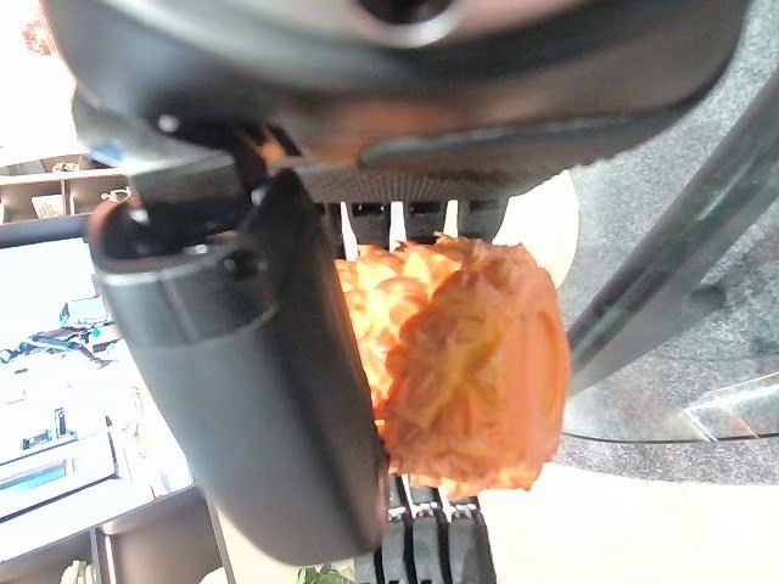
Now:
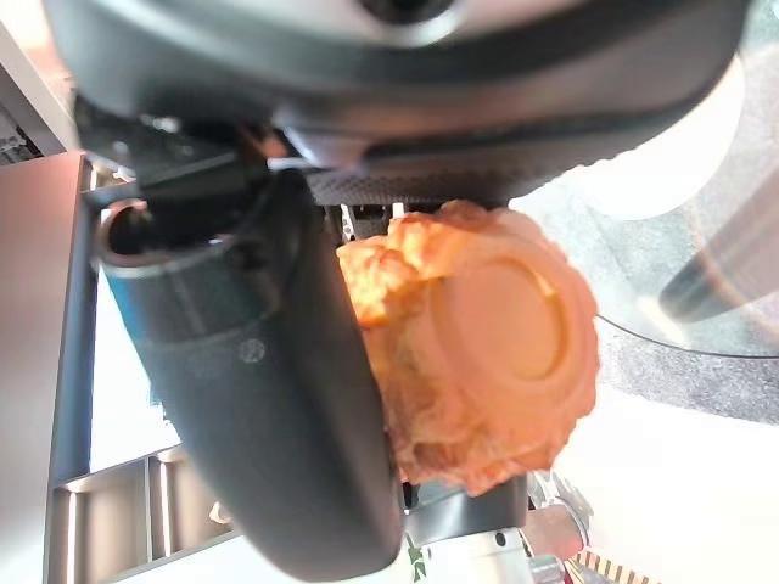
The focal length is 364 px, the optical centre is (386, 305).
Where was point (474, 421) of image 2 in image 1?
moved
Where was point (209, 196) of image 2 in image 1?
on the gripper
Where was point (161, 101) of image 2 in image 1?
on the gripper
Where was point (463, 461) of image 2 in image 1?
moved
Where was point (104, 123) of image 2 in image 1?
on the gripper
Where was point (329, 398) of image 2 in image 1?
on the gripper
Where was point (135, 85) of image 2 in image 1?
on the gripper
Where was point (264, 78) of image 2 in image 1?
on the gripper
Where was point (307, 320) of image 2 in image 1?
on the gripper
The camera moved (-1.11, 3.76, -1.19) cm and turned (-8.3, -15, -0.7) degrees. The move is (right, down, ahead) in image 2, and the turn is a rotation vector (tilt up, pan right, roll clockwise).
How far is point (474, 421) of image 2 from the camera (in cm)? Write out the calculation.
Same point in image 1: it moved, so can't triangulate
Depth ≈ 8.7 cm
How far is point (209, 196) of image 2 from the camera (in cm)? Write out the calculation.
Same point in image 1: it moves with the camera, so can't triangulate
Depth ≈ 5.3 cm
